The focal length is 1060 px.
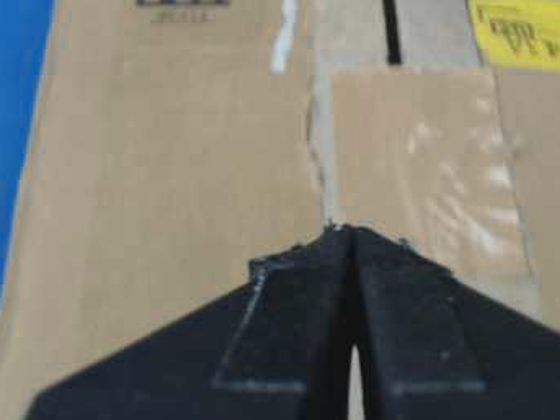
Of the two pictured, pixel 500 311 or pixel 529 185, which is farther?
pixel 529 185

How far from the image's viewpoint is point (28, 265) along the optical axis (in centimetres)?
27.4

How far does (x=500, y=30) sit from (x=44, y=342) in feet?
0.552

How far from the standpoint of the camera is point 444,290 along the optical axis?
12.5 cm

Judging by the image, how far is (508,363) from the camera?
0.338 ft

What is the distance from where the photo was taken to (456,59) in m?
0.318

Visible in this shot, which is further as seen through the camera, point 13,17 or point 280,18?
point 13,17

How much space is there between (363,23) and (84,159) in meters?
0.094

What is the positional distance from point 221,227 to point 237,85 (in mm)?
52

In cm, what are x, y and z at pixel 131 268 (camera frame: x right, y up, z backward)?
(-3.8, -1.5, -27.2)

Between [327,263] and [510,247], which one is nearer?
[327,263]

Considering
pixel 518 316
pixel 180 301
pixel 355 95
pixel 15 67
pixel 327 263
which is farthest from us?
pixel 15 67

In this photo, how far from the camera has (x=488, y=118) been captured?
0.305 metres

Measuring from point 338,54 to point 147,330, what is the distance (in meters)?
0.107

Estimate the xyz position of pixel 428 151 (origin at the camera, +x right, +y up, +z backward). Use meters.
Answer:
(0.042, 0.016, -0.296)

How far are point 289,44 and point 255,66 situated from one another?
1.3cm

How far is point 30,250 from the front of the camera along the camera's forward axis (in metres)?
0.277

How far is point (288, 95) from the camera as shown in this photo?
12.14 inches

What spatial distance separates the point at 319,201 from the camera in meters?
0.285

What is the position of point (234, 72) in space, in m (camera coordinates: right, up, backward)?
(-0.013, 0.040, -0.315)

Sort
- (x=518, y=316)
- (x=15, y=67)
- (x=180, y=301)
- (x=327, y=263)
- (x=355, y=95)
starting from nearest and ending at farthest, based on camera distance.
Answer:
1. (x=518, y=316)
2. (x=327, y=263)
3. (x=180, y=301)
4. (x=355, y=95)
5. (x=15, y=67)

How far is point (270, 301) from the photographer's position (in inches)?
4.84
